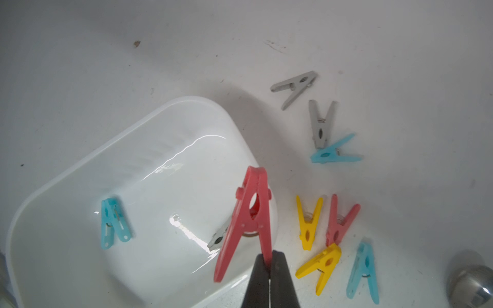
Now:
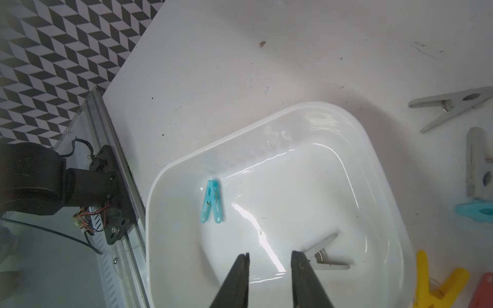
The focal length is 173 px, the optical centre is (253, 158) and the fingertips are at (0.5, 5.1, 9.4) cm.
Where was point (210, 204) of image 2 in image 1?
[111, 225]
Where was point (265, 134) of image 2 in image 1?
[152, 135]
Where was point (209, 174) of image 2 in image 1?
[103, 193]
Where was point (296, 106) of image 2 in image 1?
[171, 102]
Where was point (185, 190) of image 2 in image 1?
[72, 219]
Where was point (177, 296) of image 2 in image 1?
out of view
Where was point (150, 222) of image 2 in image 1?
[17, 271]
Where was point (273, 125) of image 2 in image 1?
[156, 124]
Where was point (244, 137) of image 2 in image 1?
[128, 143]
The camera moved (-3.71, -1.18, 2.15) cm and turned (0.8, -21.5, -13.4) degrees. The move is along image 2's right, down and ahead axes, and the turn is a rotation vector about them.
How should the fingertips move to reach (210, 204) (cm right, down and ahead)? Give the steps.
Same point in image 1: (111, 225)
Lens distortion: small
Without the rotation = (111, 225) rotated by (-0.8, 21.5, 13.4) degrees = (188, 193)
Parallax in x = 188 − 210 = -22 px
Pixels from centre = 188 − 253 = -65 px
Depth = (focal length × move right − pixels from centre × move ahead) ÷ parallax = (173 × (-3.71) − (-65) × 2.15) ÷ (-22) = (-641.83 − (-139.75)) ÷ (-22) = -502.08 ÷ (-22) = 22.8 cm
Right of the camera ≈ -5.7 cm
Down from the camera ≈ 5.6 cm
From the fingertips = (right, down, depth) − fingertips = (-5.7, 5.6, 22.8) − (0.5, 5.1, 9.4) = (-6.2, 0.5, 13.4) cm
If I closed now, would that point be between the fingertips? no
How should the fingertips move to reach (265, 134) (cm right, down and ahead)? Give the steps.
Same point in image 1: (152, 135)
Lens distortion: small
Without the rotation = (152, 135) rotated by (-0.8, 21.5, 13.4) degrees = (232, 127)
Parallax in x = 232 − 265 = -33 px
Pixels from centre = 232 − 253 = -21 px
Depth = (focal length × move right − pixels from centre × move ahead) ÷ parallax = (173 × (-3.71) − (-21) × 2.15) ÷ (-33) = (-641.83 − (-45.15)) ÷ (-33) = -596.68 ÷ (-33) = 18.1 cm
Right of the camera = (x − centre x) × depth ÷ focal length = (265 − 253) × 18.1 ÷ 173 = 1.3 cm
Down from the camera = (y − centre y) × depth ÷ focal length = (134 − 158) × 18.1 ÷ 173 = -2.5 cm
From the fingertips = (right, down, depth) − fingertips = (1.3, -2.5, 18.1) − (0.5, 5.1, 9.4) = (0.8, -7.6, 8.7) cm
If I closed now, would that point be between the fingertips? no
